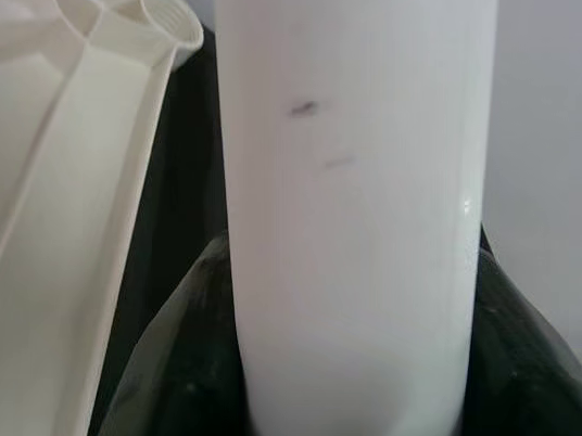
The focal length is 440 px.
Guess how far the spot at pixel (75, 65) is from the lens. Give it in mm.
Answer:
254 mm.
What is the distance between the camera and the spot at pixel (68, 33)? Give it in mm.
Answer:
256 mm.
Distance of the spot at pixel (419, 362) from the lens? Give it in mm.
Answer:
56 mm.
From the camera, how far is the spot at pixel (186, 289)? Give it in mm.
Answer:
66 mm.
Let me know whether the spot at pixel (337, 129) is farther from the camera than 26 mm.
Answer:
Yep.
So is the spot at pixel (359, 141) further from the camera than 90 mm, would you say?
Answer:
Nope.
